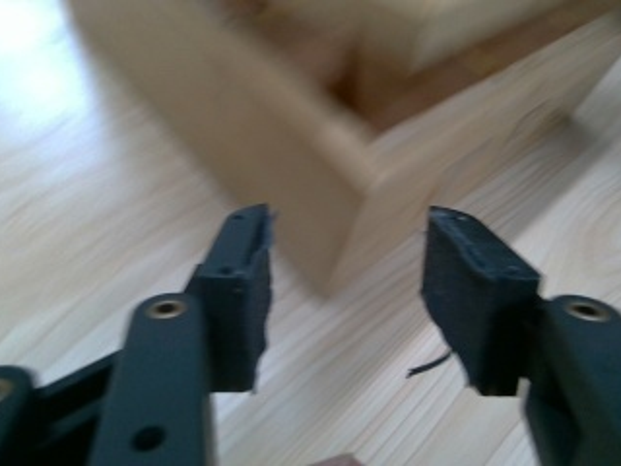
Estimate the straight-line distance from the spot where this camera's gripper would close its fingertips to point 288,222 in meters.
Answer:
0.056

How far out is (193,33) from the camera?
154 millimetres

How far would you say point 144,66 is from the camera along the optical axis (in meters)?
0.199

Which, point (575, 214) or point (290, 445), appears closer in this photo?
point (290, 445)

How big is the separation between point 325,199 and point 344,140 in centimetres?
2.3

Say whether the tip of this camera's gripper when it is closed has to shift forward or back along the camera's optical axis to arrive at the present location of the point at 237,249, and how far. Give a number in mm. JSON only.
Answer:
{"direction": "back", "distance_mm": 28}

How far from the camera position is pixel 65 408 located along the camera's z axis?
65 millimetres

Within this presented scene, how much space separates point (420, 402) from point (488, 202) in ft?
0.380

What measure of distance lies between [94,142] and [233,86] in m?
0.097

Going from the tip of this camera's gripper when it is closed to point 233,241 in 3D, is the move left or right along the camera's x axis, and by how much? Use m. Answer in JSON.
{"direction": "left", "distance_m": 0.025}

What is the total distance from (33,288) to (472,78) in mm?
176

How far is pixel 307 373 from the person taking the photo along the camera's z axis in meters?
0.159

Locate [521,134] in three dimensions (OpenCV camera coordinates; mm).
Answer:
(107, -50, 214)

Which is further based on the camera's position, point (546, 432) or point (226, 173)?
point (226, 173)

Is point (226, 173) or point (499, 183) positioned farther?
point (499, 183)

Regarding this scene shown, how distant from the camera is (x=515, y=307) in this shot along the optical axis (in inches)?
2.90

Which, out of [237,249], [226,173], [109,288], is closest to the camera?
[237,249]

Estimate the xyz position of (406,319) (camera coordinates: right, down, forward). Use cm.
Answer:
(4.0, 3.7, 17.8)

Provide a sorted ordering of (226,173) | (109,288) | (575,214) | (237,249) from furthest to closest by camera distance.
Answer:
(575,214) > (226,173) > (109,288) > (237,249)

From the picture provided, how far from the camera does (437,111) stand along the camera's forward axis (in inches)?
5.19

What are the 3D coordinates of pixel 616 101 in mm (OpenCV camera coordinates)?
(220, -94, 303)

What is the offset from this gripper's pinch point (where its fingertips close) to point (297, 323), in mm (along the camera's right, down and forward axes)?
(-14, 34, 58)

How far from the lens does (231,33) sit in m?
0.141

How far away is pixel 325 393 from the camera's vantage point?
15.6cm

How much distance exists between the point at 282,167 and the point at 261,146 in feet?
0.041

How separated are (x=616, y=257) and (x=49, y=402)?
0.827 feet

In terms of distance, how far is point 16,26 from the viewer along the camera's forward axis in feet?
0.794
